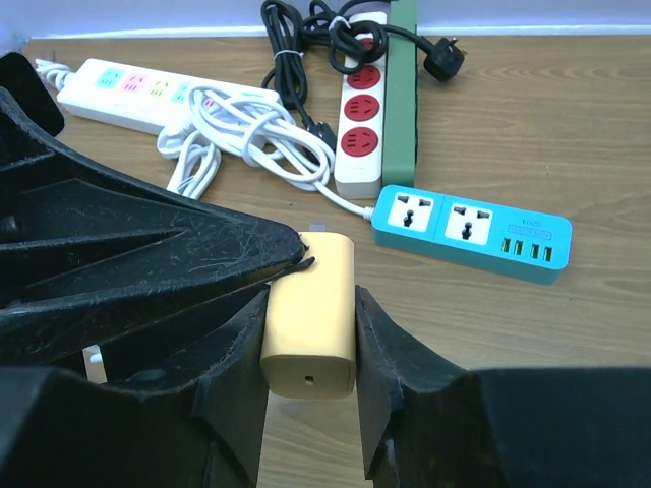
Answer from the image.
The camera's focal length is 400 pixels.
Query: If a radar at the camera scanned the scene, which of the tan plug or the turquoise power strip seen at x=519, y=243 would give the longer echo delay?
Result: The turquoise power strip
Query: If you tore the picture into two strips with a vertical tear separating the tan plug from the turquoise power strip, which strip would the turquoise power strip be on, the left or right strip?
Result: Right
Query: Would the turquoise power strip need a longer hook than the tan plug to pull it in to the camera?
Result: Yes
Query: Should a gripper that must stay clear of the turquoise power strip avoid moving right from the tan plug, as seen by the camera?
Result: Yes
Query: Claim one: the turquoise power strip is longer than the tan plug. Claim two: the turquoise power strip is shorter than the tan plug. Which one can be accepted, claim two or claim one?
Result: Claim one
